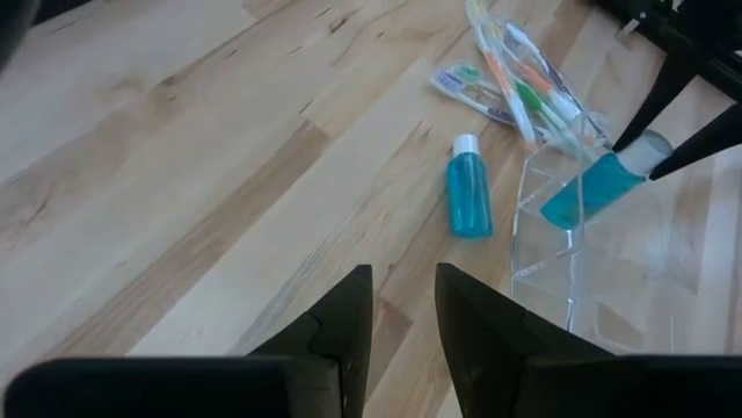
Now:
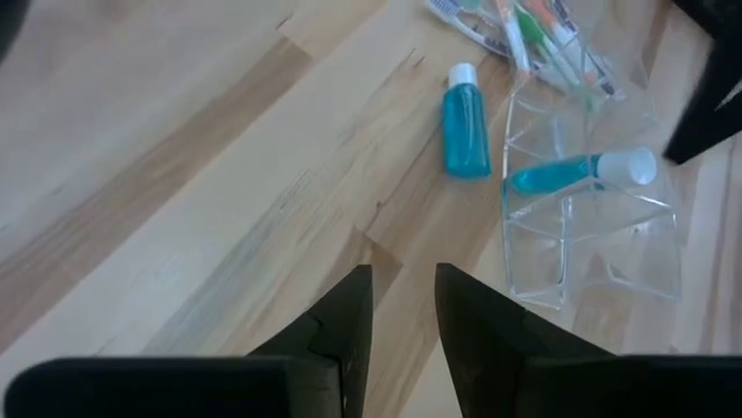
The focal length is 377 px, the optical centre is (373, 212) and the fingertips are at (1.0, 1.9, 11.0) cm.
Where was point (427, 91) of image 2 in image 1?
[433, 159]
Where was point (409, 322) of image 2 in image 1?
[420, 378]
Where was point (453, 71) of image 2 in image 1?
[457, 141]
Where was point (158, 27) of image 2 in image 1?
[203, 122]
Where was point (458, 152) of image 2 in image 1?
[463, 216]
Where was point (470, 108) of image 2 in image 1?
[472, 175]
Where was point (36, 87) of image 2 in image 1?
[109, 178]
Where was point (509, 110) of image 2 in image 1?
[521, 176]
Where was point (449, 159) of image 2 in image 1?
[455, 222]
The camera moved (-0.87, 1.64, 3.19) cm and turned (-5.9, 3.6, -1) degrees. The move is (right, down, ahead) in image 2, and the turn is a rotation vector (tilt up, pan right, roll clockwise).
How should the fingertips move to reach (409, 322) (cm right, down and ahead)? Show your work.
In image 1: (420, 378)
Lens distortion: small
Without the rotation = (420, 378) rotated by (5.9, -3.6, 1) degrees = (392, 333)
Parallax in x = 392 - 409 = -17 px
Pixels from centre = 392 - 373 = 19 px
Depth = (focal length * move right - pixels from centre * move ahead) / parallax = (377 * (-0.87) - 19 * 3.19) / (-17) = (-327.99 - 60.61) / (-17) = -388.6 / (-17) = 22.9 cm
Right of the camera = (x - centre x) * depth / focal length = (409 - 373) * 22.9 / 377 = 2.2 cm
Down from the camera = (y - centre y) * depth / focal length = (322 - 212) * 22.9 / 377 = 6.7 cm
Offset = (right, down, depth) - fingertips = (2.2, 6.7, 22.9) - (1.0, 1.9, 11.0) = (1.2, 4.8, 11.9) cm
Between the fingers? no
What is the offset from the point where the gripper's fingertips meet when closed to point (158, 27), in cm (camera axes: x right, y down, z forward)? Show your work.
In image 1: (203, 122)
Lens distortion: small
Without the rotation = (203, 122) rotated by (5.9, -3.6, 1) degrees = (170, 73)
Parallax in y = 73 - 27 = 46 px
Pixels from centre = 73 - 212 = -139 px
Depth = (focal length * move down - pixels from centre * move ahead) / parallax = (377 * 1.64 - (-139) * 3.19) / 46 = (618.28 - (-443.41)) / 46 = 1061.69 / 46 = 23.1 cm
Right of the camera ≈ -13.4 cm
Down from the camera ≈ -11.4 cm
Offset = (right, down, depth) - fingertips = (-13.4, -11.4, 23.1) - (1.0, 1.9, 11.0) = (-14.4, -13.3, 12.1) cm
Between the fingers? no
